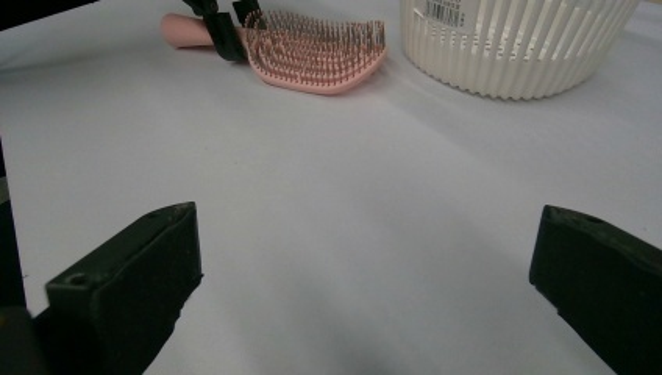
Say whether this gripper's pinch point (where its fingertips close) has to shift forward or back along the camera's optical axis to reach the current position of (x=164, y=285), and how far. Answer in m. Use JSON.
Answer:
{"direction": "back", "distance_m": 0.038}

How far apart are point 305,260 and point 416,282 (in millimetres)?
55

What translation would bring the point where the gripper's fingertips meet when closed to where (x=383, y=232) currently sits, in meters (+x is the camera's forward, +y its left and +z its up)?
(0.066, -0.019, -0.017)

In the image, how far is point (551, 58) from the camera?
20.5 centimetres

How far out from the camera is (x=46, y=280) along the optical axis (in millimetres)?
181

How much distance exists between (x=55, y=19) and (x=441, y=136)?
1.614 feet

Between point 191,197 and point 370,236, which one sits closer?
point 370,236

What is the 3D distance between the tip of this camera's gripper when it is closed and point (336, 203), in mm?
81

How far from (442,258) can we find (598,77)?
190 mm

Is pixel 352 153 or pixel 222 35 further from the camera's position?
pixel 222 35

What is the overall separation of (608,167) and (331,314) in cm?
17.2

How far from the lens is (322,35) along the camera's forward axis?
0.29m

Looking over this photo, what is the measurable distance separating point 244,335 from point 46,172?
200 millimetres

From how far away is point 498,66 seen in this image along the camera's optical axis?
216mm

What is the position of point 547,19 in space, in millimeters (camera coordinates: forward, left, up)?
(189, -122, 94)

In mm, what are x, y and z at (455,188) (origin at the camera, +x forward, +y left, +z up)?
(191, -70, -1)

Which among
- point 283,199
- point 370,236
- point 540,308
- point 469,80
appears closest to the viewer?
point 540,308

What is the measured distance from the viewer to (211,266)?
17.6 centimetres

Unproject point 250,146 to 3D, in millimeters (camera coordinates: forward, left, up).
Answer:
(232, 55, 28)

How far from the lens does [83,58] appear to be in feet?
1.14

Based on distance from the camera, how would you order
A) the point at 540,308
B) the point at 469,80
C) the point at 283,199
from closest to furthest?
the point at 540,308
the point at 283,199
the point at 469,80

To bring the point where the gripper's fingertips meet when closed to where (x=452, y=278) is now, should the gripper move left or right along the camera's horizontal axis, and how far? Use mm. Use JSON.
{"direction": "right", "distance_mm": 48}

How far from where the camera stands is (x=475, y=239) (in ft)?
0.55

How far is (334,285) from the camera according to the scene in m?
0.16

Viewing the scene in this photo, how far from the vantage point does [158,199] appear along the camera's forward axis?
21.0 cm

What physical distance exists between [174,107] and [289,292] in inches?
7.54

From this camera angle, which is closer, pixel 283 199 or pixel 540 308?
pixel 540 308
